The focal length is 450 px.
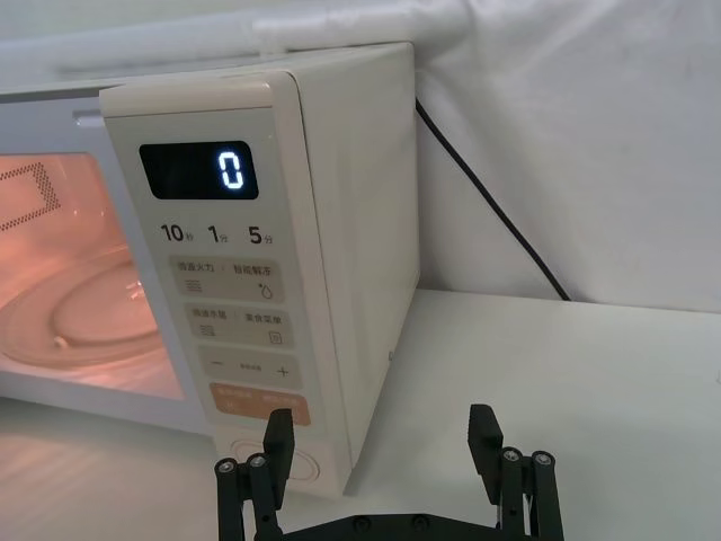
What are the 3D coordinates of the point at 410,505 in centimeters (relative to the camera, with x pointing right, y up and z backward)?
(3.0, -14.4, -28.0)

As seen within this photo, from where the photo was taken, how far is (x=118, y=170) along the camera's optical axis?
19.3 cm

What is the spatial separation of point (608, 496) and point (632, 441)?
0.176 feet

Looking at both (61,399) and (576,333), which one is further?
(576,333)

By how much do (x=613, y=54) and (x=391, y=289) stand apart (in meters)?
0.254

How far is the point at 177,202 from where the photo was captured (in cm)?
19.3

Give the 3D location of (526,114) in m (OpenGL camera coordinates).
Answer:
(0.144, 0.144, -0.390)

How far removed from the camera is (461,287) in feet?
1.680

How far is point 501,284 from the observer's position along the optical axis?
0.493 m

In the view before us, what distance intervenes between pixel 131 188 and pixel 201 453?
216 mm

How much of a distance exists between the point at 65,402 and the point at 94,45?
1.283 feet

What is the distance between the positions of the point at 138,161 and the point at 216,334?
0.090 m

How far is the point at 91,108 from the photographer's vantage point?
18.2 centimetres

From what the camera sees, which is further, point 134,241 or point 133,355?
point 133,355

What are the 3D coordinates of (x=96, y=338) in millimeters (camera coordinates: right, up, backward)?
(-233, -53, -383)

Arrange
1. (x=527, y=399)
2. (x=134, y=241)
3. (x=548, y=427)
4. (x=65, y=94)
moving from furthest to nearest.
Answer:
(x=527, y=399), (x=548, y=427), (x=134, y=241), (x=65, y=94)

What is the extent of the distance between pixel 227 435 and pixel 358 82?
0.219m

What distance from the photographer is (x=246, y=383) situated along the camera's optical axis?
9.37 inches

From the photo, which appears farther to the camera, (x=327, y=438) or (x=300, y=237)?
(x=327, y=438)

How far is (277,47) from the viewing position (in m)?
0.423

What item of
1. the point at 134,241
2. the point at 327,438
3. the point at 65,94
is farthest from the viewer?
the point at 327,438

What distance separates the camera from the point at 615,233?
0.415 m

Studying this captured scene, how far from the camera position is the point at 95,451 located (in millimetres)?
338
